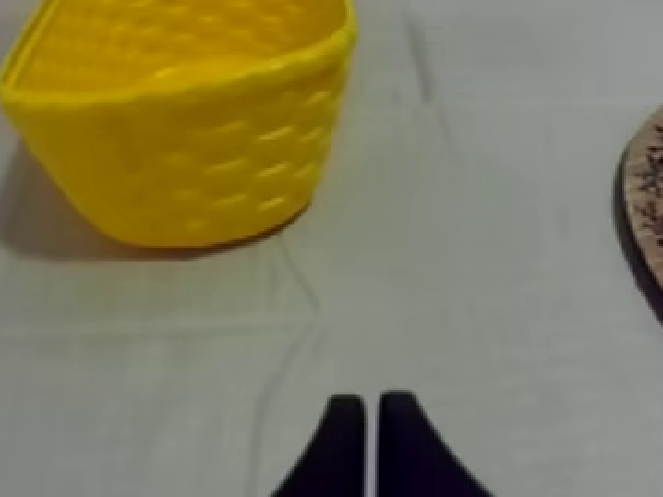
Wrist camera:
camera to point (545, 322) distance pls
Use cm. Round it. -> I'd estimate 35 centimetres.
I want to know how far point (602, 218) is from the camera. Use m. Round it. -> Around 0.40 metres.
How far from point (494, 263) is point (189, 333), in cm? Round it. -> My estimate is 17 centimetres.
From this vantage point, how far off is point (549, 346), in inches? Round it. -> It's about 13 inches away.
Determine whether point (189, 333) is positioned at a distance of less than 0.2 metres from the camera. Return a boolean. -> False
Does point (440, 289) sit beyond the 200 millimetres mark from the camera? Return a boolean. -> True
